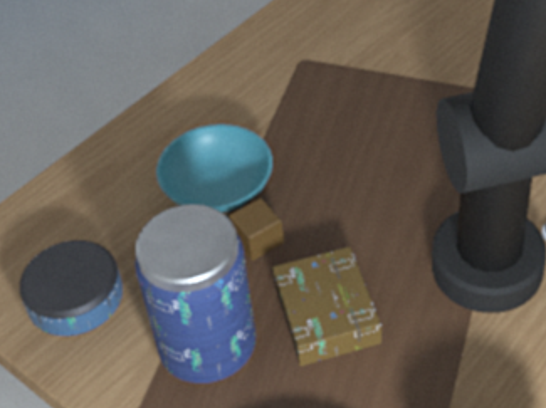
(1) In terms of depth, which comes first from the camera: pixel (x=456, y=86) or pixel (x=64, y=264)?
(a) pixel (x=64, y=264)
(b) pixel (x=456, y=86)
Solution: a
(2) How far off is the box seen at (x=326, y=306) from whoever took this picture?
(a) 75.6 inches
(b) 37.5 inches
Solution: b
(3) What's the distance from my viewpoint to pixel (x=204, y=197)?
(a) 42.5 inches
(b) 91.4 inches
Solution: a
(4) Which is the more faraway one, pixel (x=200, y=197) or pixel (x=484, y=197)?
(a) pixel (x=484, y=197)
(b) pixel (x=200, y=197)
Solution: b
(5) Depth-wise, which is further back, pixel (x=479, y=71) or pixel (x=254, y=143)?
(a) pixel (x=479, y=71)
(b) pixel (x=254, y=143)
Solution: b
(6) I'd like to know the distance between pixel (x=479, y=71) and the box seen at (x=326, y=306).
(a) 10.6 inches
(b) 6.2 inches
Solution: a
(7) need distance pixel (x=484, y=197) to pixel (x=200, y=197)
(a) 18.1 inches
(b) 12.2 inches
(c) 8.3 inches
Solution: b
